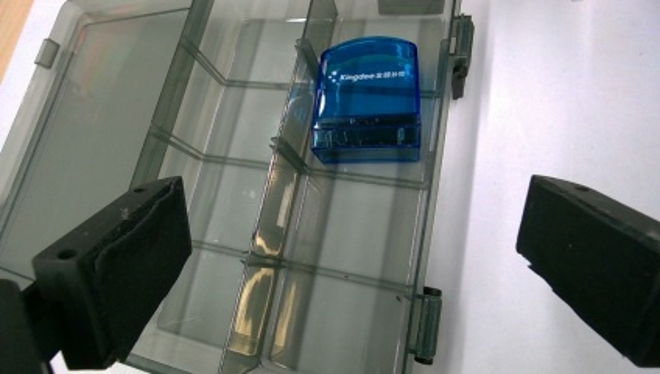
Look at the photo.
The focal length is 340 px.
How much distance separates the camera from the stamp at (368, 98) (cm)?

Looks like 15.7 cm.

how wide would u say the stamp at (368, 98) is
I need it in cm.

4.9 cm

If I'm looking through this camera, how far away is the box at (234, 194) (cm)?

Depth: 18.4 cm.

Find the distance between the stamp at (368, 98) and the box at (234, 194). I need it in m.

It comes to 0.088 m.

